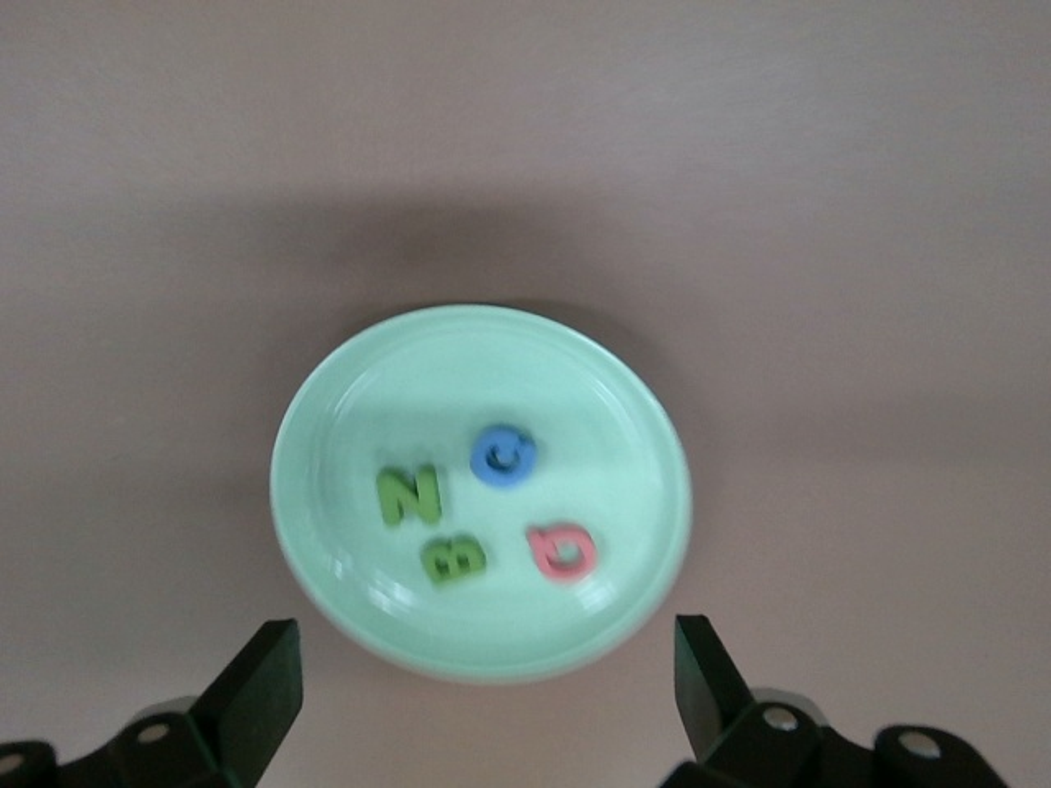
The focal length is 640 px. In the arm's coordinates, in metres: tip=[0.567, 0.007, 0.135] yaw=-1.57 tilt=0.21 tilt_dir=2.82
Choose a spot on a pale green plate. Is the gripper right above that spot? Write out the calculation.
Pale green plate: at (403, 401)
Where the gripper would land: (525, 421)
Offset right in the image: about -0.059 m
Offset up in the image: about 0.010 m
Image right, in the arm's axes = (cos(yaw), sin(yaw)) = (cos(-1.57), sin(-1.57)) = (0.001, -1.000)
Image up, in the arm's axes = (-sin(yaw), cos(yaw)) = (1.000, 0.001)
Move = offset right * image right + offset up * image up = -0.059 * (0.001, -1.000) + 0.010 * (1.000, 0.001) = (0.010, 0.059) m
Target = tip + move = (0.567, 0.007) + (0.010, 0.059) = (0.577, 0.066) m
Distance to move = sqrt(0.010^2 + 0.059^2) = 0.060 m
Lined up (within 0.02 m)? 0.060 >= 0.02, so no
